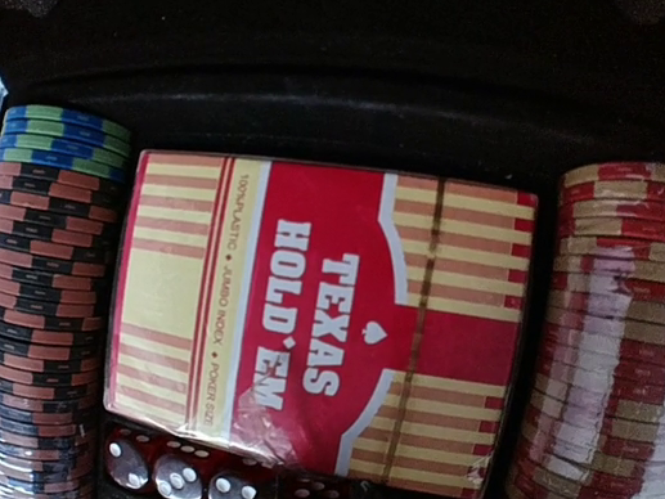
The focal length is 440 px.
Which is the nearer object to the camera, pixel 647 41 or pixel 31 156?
pixel 647 41

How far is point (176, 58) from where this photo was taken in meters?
0.08

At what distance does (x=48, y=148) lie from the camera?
8.4 centimetres

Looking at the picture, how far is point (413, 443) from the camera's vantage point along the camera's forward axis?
0.08m

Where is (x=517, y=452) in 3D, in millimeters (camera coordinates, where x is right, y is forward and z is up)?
(38, 78, -41)

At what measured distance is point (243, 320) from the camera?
0.291 feet

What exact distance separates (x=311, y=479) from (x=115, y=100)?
93 mm

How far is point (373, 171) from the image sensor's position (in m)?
0.09

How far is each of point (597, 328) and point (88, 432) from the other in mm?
119

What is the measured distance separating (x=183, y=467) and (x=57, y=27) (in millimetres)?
116

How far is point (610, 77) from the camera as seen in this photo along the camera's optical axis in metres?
0.07

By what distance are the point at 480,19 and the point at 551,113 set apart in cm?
2.1

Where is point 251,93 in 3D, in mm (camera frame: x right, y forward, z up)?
(-15, 78, 30)

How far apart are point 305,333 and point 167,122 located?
0.06 metres

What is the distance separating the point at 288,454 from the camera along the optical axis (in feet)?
0.28

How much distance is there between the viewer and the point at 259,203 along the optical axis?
3.56 inches

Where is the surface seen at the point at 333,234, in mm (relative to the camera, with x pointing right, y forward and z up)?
(0, 87, 3)

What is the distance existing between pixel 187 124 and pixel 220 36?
0.075ft

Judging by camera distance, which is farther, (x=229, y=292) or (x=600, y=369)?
(x=229, y=292)

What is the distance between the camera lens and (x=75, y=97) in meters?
0.09
